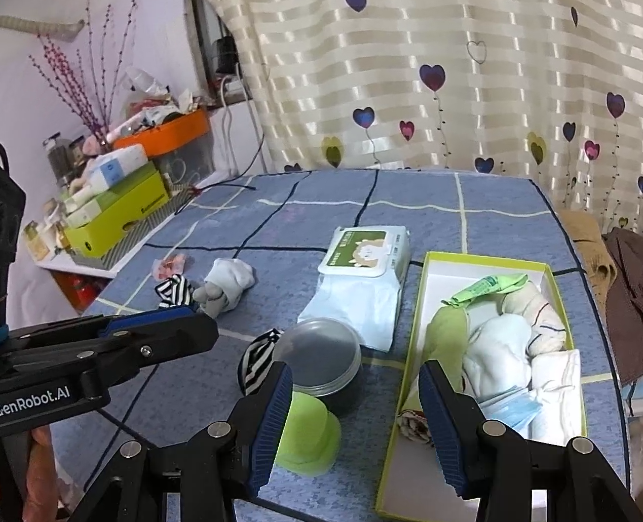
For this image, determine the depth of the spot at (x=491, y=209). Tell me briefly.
18.2 inches or so.
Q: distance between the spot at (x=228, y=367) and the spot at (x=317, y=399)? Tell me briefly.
Around 5.4 inches.
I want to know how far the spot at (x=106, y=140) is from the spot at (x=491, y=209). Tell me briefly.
About 43.5 inches.
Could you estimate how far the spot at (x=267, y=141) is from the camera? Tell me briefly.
Close to 28.1 inches.
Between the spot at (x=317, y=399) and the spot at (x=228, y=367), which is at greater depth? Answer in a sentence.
The more distant is the spot at (x=228, y=367).
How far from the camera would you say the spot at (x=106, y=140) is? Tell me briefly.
Roughly 31.5 inches.
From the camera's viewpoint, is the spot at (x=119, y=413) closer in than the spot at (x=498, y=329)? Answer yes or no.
No
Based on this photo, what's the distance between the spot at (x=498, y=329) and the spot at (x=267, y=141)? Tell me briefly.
26.0 inches or so.
